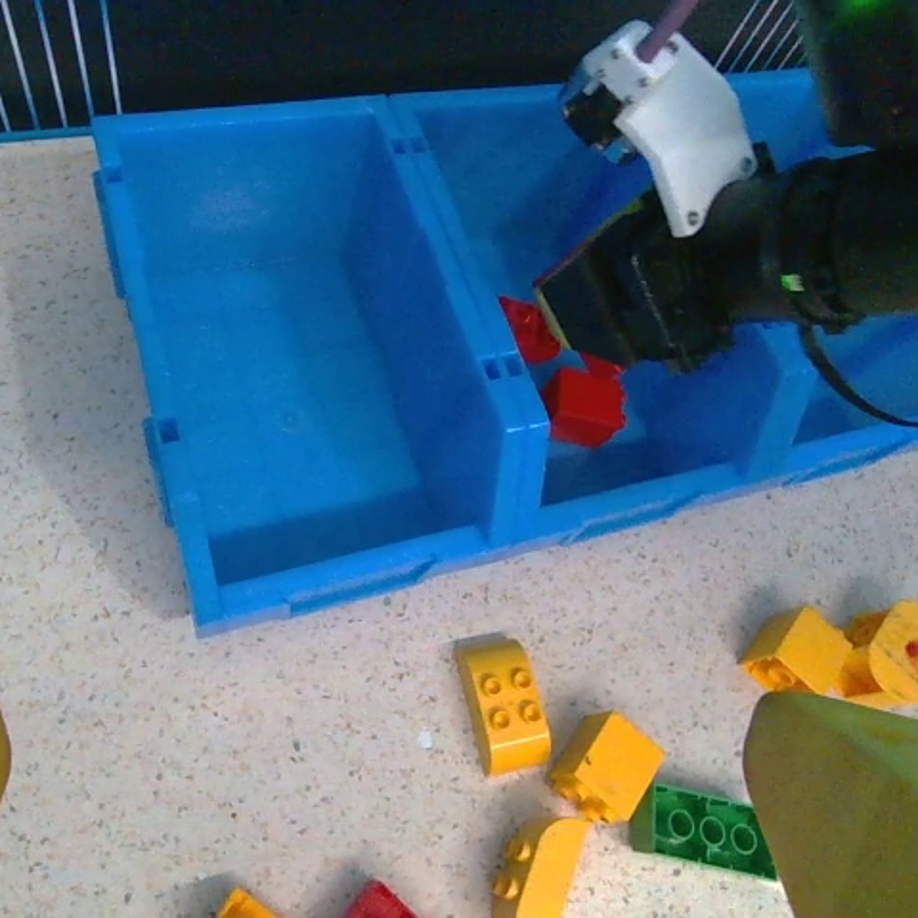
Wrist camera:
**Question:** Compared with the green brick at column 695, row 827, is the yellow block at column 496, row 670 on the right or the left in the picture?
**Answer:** left

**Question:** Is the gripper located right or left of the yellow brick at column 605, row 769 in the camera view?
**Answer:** left

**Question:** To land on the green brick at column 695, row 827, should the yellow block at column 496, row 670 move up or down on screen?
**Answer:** down

